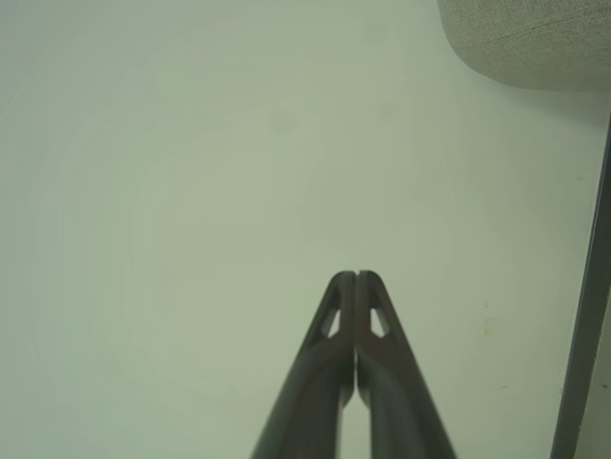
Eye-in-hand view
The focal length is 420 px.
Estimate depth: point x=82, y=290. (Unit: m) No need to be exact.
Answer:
about 0.61 metres
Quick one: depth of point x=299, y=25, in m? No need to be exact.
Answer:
about 0.50 metres
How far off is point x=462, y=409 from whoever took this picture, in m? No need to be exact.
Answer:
about 0.68 metres
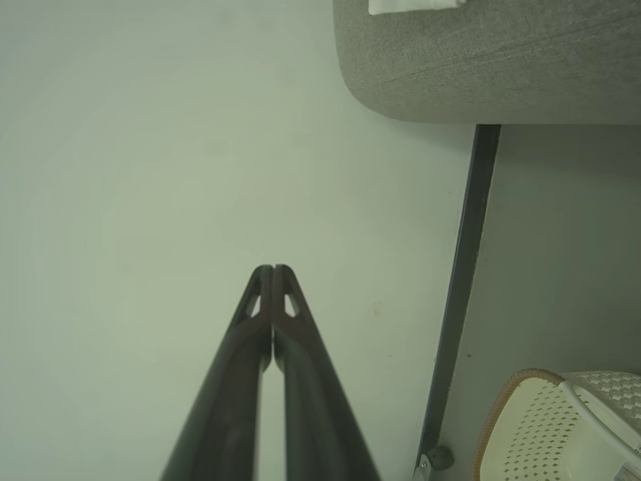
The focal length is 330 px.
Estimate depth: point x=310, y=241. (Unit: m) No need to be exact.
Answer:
about 0.60 metres
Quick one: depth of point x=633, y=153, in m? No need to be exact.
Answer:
about 0.42 metres
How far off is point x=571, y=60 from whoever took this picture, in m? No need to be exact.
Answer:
about 0.16 metres
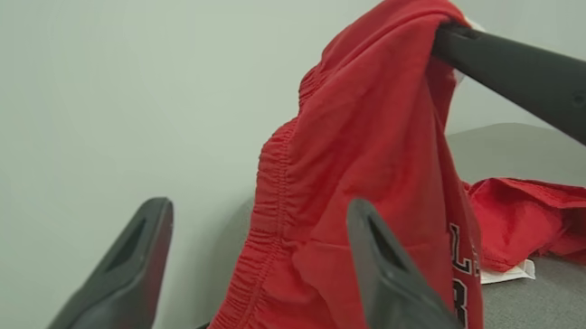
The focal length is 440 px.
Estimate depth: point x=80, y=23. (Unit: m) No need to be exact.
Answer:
about 0.43 metres
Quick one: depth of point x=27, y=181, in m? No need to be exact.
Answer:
about 0.44 metres
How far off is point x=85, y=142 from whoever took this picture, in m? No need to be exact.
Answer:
about 0.48 metres
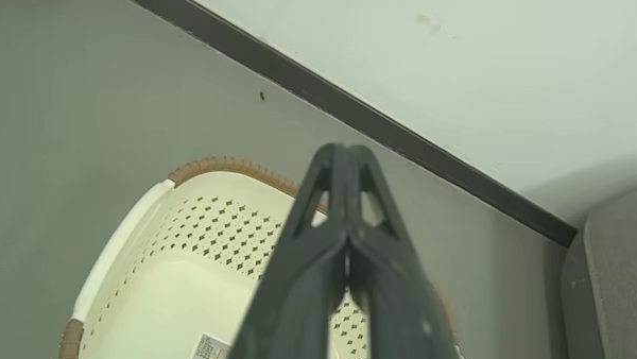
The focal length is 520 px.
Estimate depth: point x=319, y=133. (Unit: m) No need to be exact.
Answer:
about 0.70 metres
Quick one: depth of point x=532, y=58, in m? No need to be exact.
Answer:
about 0.60 metres
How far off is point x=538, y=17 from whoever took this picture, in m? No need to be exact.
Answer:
about 0.56 metres
